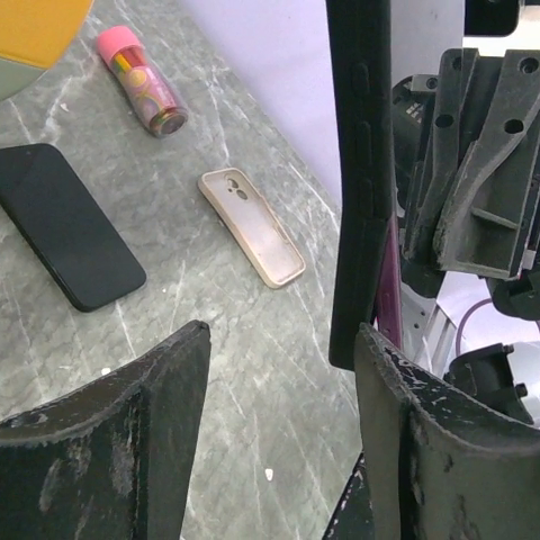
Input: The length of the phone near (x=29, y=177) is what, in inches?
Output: 5.8 in.
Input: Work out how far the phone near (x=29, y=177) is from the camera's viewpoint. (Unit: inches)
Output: 15.1 in.
